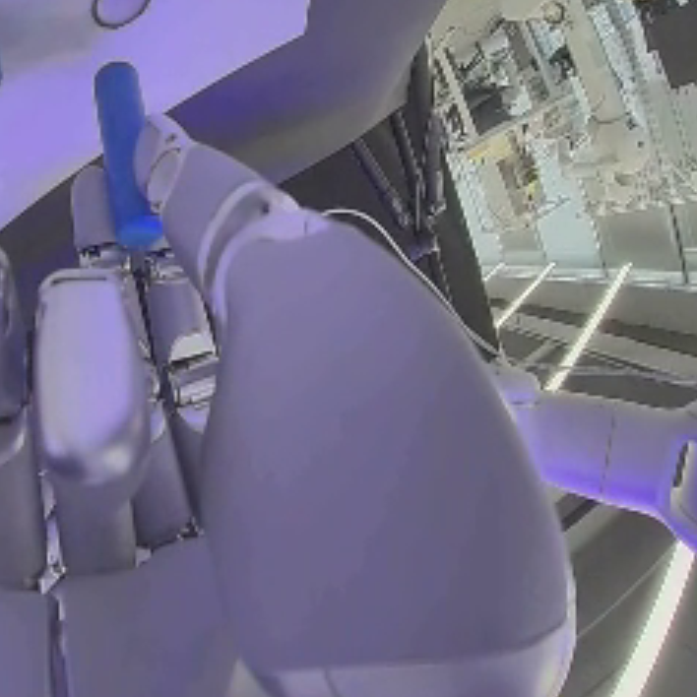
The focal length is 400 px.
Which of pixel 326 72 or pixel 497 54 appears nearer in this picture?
pixel 326 72

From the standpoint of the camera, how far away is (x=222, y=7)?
14.1cm

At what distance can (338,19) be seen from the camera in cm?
21.5

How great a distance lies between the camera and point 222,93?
220 mm

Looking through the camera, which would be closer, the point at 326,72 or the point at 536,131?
the point at 326,72

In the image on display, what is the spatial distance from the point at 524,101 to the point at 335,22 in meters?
3.52

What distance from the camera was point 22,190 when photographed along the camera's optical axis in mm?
158

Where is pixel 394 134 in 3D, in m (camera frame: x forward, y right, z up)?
(0.670, 0.090, 0.302)

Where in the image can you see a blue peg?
(125,155)

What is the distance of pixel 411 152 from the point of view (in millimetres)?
659

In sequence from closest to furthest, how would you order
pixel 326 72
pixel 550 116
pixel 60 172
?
1. pixel 60 172
2. pixel 326 72
3. pixel 550 116

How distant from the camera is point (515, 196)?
2.97 m

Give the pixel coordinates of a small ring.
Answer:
(122,1)

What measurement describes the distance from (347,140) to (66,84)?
1.619 ft

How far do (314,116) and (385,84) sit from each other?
0.10m

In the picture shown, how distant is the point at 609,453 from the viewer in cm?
37.1

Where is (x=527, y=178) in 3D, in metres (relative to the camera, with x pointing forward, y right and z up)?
(2.899, 1.448, 1.020)

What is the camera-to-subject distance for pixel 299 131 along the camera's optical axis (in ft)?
1.29

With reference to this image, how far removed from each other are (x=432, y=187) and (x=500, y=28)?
3160 millimetres
